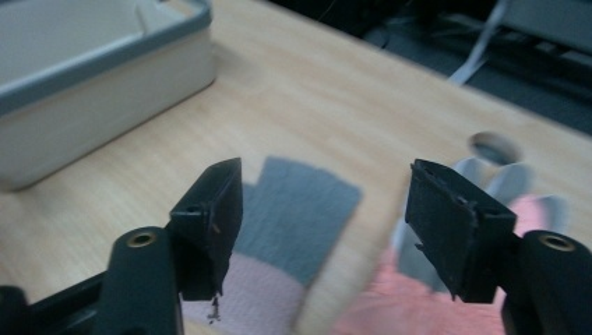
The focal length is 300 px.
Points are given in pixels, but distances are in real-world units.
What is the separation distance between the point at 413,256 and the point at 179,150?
23.2cm

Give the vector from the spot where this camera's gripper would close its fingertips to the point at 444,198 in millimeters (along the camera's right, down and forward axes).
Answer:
(30, 2, -34)

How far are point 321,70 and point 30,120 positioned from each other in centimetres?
30.4

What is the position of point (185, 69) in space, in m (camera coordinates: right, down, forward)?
(-0.117, -0.104, 0.322)

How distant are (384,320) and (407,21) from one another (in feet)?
6.315

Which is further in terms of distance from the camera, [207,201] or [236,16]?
[236,16]

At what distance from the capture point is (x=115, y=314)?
46mm

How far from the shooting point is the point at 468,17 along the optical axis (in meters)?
1.535

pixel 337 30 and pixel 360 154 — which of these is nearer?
pixel 360 154

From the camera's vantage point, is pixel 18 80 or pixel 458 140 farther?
pixel 18 80

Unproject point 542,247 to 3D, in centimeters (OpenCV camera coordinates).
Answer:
(4.9, 1.6, 6.0)

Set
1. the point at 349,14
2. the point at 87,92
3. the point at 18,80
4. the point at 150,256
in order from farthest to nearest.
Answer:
the point at 349,14 > the point at 18,80 > the point at 87,92 > the point at 150,256

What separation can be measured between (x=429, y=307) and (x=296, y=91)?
269 mm

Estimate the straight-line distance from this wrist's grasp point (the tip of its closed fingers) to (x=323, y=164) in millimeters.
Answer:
184

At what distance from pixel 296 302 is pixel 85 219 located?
188 mm

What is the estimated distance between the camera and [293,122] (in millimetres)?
332

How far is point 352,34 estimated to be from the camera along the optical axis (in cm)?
163.4

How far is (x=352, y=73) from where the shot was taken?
1.292ft

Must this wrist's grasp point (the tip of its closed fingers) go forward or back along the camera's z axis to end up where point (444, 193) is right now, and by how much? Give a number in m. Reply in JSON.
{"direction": "back", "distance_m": 0.034}

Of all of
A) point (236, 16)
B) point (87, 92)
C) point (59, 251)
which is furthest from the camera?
point (236, 16)

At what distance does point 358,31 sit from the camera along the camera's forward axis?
5.362 ft

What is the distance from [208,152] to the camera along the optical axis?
0.301 m

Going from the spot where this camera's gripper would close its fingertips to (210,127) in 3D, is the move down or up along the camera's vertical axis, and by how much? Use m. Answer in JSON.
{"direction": "up", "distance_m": 0.049}

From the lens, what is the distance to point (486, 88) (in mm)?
1373

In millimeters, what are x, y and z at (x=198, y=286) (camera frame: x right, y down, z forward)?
(-23, 29, 72)

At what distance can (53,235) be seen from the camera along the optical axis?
0.242 metres

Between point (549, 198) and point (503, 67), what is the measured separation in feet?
5.202
